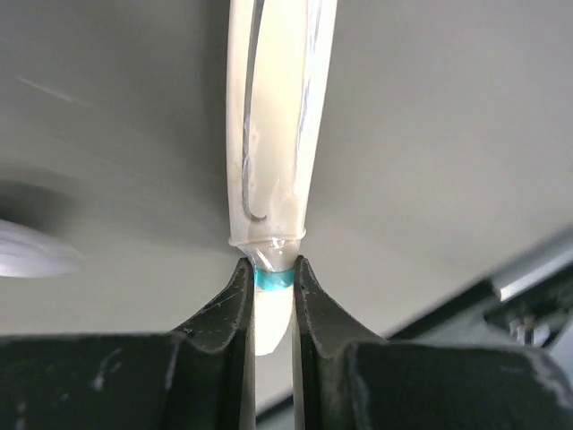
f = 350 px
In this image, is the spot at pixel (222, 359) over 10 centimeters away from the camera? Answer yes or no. No.
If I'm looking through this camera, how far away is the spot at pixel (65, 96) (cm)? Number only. 9.6
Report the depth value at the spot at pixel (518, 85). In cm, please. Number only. 12.4
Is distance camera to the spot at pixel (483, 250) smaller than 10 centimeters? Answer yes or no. No.
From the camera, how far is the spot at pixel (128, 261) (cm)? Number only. 14.7
